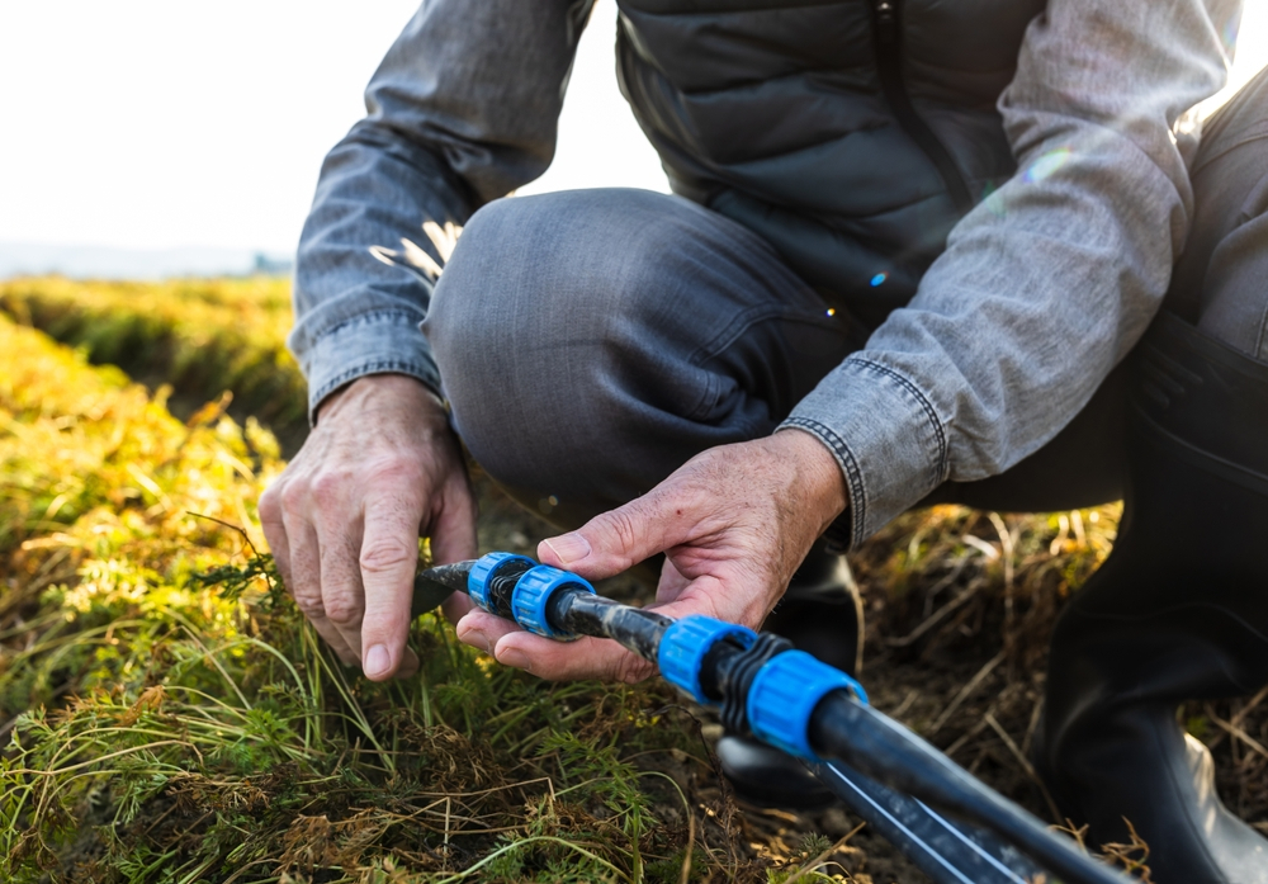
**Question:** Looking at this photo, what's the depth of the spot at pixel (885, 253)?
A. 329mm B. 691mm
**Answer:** B

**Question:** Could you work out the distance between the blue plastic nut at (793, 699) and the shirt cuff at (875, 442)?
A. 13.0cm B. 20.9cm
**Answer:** B

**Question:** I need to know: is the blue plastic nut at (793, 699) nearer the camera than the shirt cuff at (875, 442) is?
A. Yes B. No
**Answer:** A

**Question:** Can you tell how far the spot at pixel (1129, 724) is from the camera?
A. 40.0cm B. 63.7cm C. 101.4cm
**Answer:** B

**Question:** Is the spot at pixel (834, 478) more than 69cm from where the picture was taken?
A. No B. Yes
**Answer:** A

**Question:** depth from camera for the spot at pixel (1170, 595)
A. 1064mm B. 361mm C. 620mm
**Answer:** C

